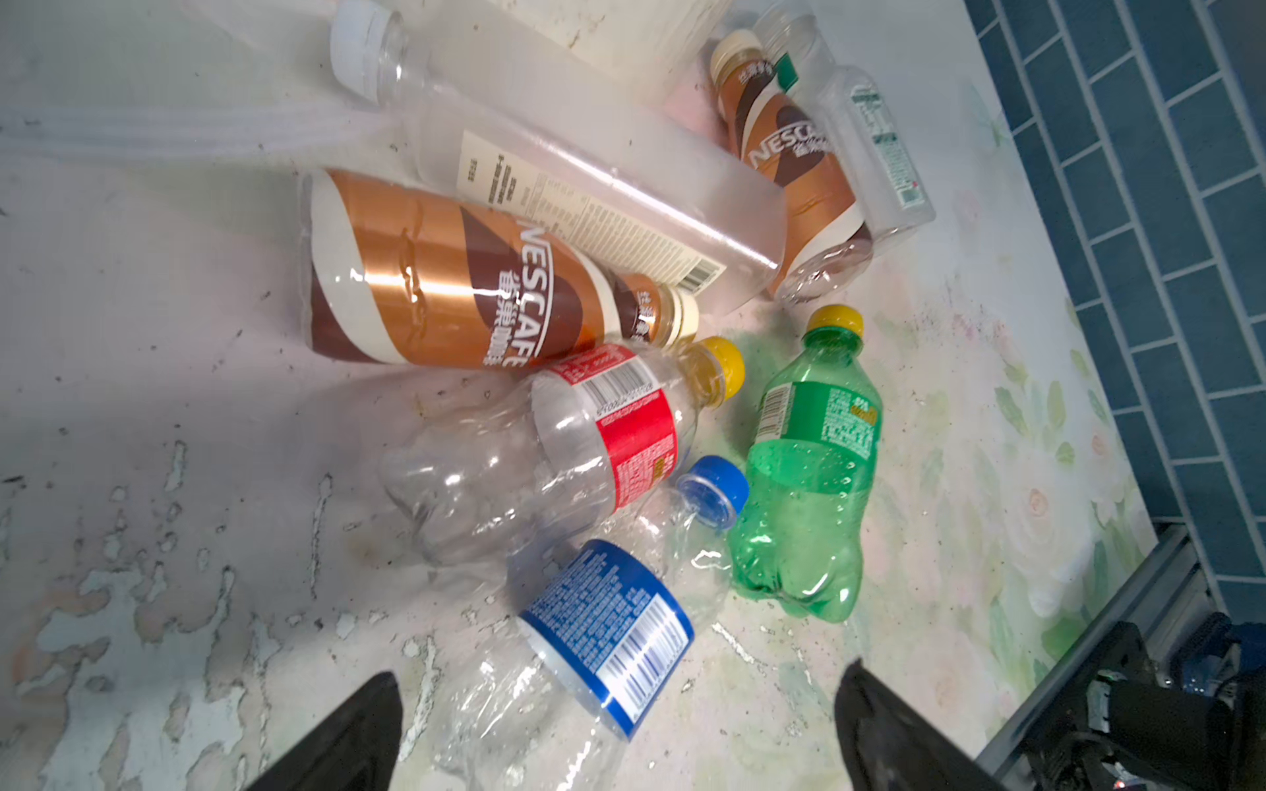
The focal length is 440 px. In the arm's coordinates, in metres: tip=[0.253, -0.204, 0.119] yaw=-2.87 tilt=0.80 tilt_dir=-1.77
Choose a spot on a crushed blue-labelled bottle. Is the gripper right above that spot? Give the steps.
Crushed blue-labelled bottle: pixel (608, 631)
Where the gripper would land: (525, 632)
Gap right in the image ≈ 0.024 m
Gap up in the image ≈ 0.002 m
Image right, in the arm's axes = (cos(yaw), sin(yaw)) = (cos(-2.87), sin(-2.87)) = (-0.963, -0.268)
Image up, in the arm's axes = (-sin(yaw), cos(yaw)) = (0.268, -0.963)
Move = gap right × image right + gap up × image up = 0.024 × (-0.963, -0.268) + 0.002 × (0.268, -0.963) = (-0.023, -0.008) m
New position = tip + move = (0.253, -0.204) + (-0.023, -0.008) = (0.230, -0.212) m
Distance to move = √((-0.023)² + (-0.008)²) = 0.024 m
Lined up (within 0.02 m)? 0.024 ≥ 0.02, so no
